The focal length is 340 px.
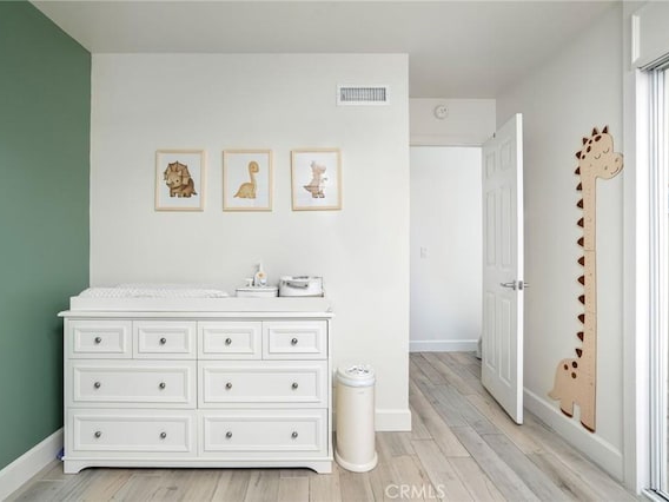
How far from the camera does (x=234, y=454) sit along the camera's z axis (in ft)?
6.11

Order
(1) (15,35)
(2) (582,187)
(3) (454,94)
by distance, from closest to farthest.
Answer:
(1) (15,35) < (2) (582,187) < (3) (454,94)

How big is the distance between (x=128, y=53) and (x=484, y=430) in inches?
141

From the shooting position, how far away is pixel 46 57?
1.96m

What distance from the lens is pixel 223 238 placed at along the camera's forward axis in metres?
2.36

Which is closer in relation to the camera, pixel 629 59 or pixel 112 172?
pixel 629 59

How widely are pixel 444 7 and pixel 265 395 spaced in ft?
7.83

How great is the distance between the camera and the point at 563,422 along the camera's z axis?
229 cm

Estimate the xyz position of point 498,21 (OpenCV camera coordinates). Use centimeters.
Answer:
(98, -138, 207)

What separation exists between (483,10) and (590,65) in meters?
0.78

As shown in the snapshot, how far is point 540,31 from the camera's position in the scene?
7.17ft

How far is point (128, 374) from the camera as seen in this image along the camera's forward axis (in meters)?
1.86

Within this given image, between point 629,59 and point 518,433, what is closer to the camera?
point 629,59

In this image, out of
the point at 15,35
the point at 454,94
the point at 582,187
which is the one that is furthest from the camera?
the point at 454,94

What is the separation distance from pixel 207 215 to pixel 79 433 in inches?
57.3

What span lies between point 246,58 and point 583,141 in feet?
7.49

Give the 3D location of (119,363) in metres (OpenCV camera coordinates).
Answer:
(-1.19, 0.62, 1.85)

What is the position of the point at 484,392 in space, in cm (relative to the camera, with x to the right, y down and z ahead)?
(129, 123, 298)

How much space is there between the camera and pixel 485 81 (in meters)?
2.84

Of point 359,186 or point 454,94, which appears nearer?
point 359,186

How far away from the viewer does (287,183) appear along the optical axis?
2373mm

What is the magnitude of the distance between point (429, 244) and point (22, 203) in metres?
3.69

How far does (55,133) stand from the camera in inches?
79.7
